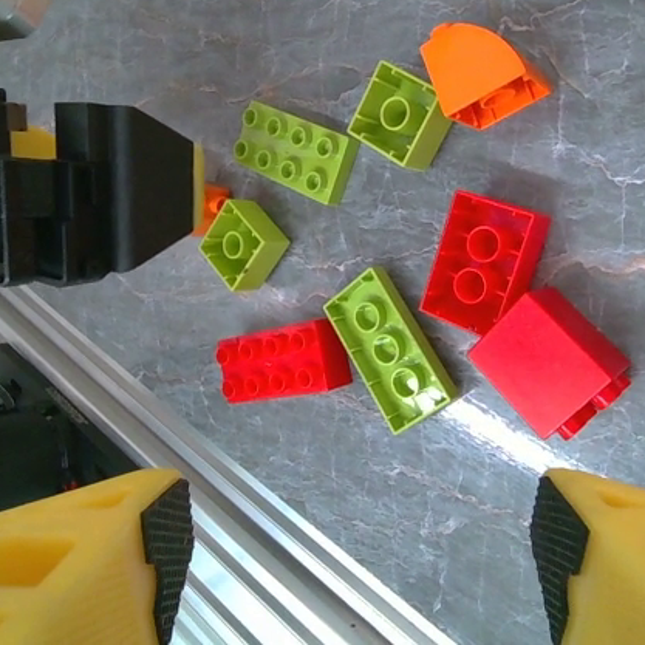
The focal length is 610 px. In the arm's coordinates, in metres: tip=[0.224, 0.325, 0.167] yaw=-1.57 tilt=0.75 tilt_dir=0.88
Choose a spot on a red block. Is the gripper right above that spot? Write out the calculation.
Red block: pixel (546, 359)
Spot straight below the gripper: (580, 379)
Offset right in the image ≈ -0.010 m
Offset up in the image ≈ 0.005 m
Image right, in the arm's axes = (cos(yaw), sin(yaw)) = (cos(-1.57), sin(-1.57)) = (0.001, -1.000)
Image up, in the arm's axes = (-sin(yaw), cos(yaw)) = (1.000, 0.001)
Move = offset right × image right + offset up × image up = -0.010 × (0.001, -1.000) + 0.005 × (1.000, 0.001) = (0.005, 0.010) m
Target = tip + move = (0.224, 0.325) + (0.005, 0.010) = (0.229, 0.335) m
Distance to move = √(0.005² + 0.010²) = 0.011 m
Lined up (within 0.02 m)? 0.011 < 0.02, so yes
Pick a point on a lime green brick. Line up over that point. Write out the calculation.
Lime green brick: pixel (406, 378)
Spot straight below the gripper: (580, 379)
Offset right in the image ≈ -0.077 m
Offset up in the image ≈ -0.011 m
Image right, in the arm's axes = (cos(yaw), sin(yaw)) = (cos(-1.57), sin(-1.57)) = (0.001, -1.000)
Image up, in the arm's axes = (-sin(yaw), cos(yaw)) = (1.000, 0.001)
Move = offset right × image right + offset up × image up = -0.077 × (0.001, -1.000) + (-0.011) × (1.000, 0.001) = (-0.011, 0.077) m
Target = tip + move = (0.224, 0.325) + (-0.011, 0.077) = (0.213, 0.402) m
Distance to move = √((-0.011)² + 0.077²) = 0.078 m
Lined up before the move (within 0.02 m)? 0.078 ≥ 0.02, so no
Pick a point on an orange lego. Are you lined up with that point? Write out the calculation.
Orange lego: pixel (484, 81)
Spot straight below the gripper: (580, 379)
Offset right in the image ≈ -0.031 m
Offset up in the image ≈ 0.098 m
Image right, in the arm's axes = (cos(yaw), sin(yaw)) = (cos(-1.57), sin(-1.57)) = (0.001, -1.000)
Image up, in the arm's axes = (-sin(yaw), cos(yaw)) = (1.000, 0.001)
Move = offset right × image right + offset up × image up = -0.031 × (0.001, -1.000) + 0.098 × (1.000, 0.001) = (0.098, 0.031) m
Target = tip + move = (0.224, 0.325) + (0.098, 0.031) = (0.322, 0.356) m
Distance to move = √(0.098² + 0.031²) = 0.103 m
Lined up (within 0.02 m)? 0.103 ≥ 0.02, so no
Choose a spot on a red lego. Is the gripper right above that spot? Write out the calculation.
Red lego: pixel (293, 359)
Spot straight below the gripper: (580, 379)
Offset right in the image ≈ -0.129 m
Offset up in the image ≈ -0.007 m, after correcting for the viewing angle (in raw pixels, the point is above the landing spot)
Image right, in the arm's axes = (cos(yaw), sin(yaw)) = (cos(-1.57), sin(-1.57)) = (0.001, -1.000)
Image up, in the arm's axes = (-sin(yaw), cos(yaw)) = (1.000, 0.001)
Move = offset right × image right + offset up × image up = -0.129 × (0.001, -1.000) + (-0.007) × (1.000, 0.001) = (-0.007, 0.129) m
Target = tip + move = (0.224, 0.325) + (-0.007, 0.129) = (0.217, 0.454) m
Distance to move = √((-0.007)² + 0.129²) = 0.129 m
Lined up (within 0.02 m)? 0.129 ≥ 0.02, so no
